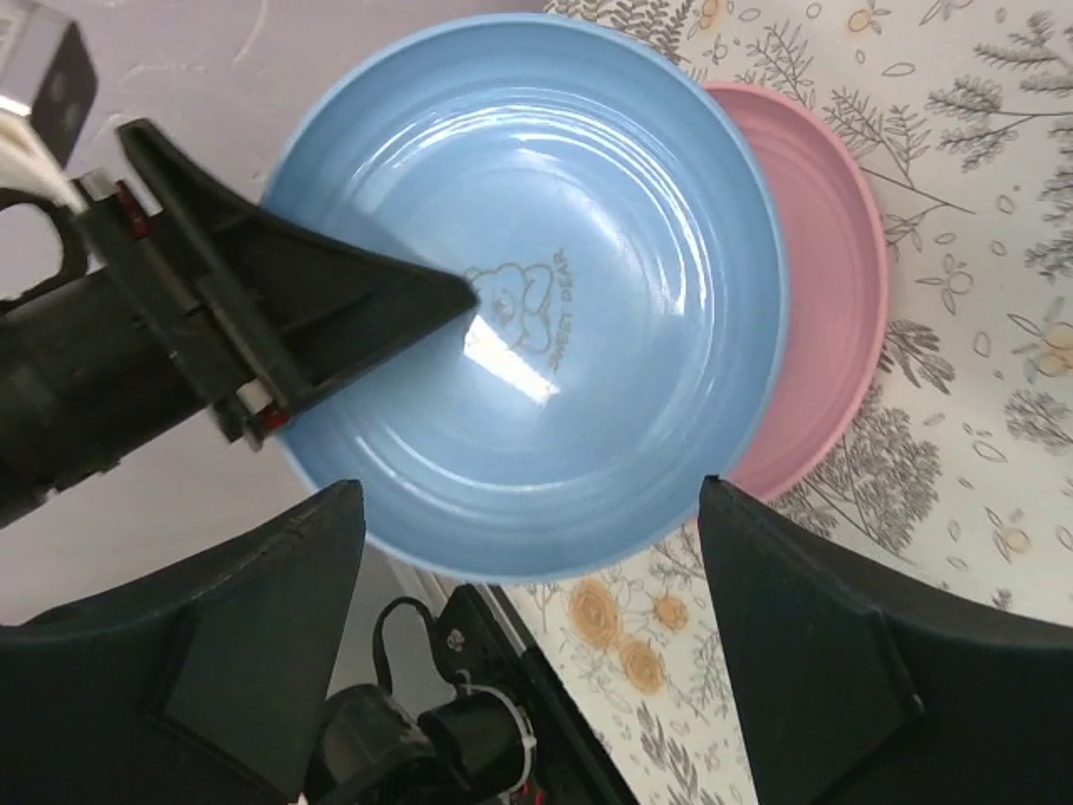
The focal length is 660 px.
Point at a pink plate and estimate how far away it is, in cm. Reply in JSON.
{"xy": [829, 217], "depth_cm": 27.2}
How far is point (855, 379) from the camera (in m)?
0.266
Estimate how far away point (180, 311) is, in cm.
19.9
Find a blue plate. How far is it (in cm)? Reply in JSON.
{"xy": [527, 155], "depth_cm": 24.6}
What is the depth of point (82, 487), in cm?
50.5
